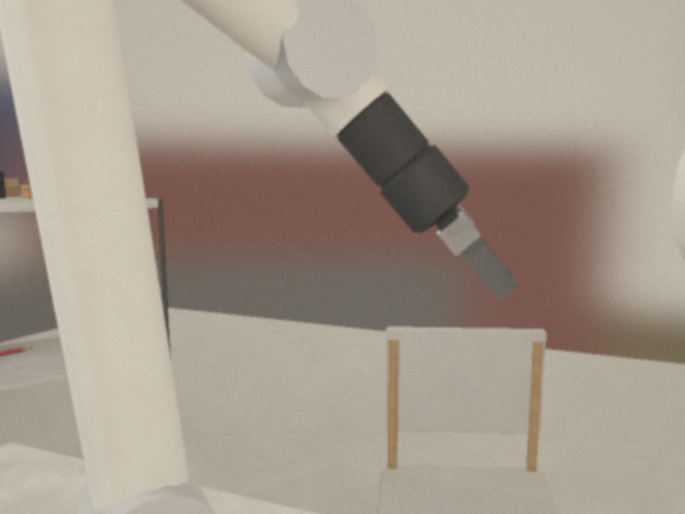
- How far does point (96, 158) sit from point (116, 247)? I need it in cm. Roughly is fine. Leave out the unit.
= 6
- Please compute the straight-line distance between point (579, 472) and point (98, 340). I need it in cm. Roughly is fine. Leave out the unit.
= 263
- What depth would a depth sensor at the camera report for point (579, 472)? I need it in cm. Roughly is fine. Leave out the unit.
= 264
